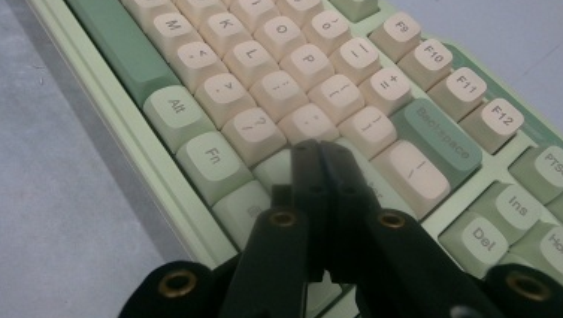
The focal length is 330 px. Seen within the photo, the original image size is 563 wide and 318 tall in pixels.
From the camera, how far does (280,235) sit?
0.066 metres

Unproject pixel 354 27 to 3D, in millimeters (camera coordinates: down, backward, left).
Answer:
(-62, -152, -35)

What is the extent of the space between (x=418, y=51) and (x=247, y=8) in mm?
77

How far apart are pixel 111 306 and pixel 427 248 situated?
0.101 meters

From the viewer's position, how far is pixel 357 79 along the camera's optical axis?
0.133 meters

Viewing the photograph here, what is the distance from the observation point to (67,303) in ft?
0.348

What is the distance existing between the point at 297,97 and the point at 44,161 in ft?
0.330

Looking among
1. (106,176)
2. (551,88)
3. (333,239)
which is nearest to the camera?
(333,239)

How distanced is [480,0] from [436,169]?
7.83 inches

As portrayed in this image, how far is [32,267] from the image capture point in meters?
0.109

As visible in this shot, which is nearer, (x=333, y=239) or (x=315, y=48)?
(x=333, y=239)

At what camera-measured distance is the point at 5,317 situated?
10.2 centimetres

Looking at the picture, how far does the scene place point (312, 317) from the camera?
0.300 feet

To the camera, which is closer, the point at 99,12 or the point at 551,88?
the point at 99,12

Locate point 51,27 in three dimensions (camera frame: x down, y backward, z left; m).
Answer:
(-0.054, -0.135, 0.094)

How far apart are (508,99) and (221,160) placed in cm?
13.2

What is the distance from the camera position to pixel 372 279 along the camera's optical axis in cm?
6.7

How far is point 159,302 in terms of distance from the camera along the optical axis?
55mm

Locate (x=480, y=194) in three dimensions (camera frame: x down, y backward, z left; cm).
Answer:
(1.4, -12.1, -7.6)

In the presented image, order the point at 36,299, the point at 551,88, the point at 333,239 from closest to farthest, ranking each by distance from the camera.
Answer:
the point at 333,239
the point at 36,299
the point at 551,88

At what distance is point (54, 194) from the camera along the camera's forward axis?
0.398ft

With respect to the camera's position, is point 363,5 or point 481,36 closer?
point 363,5
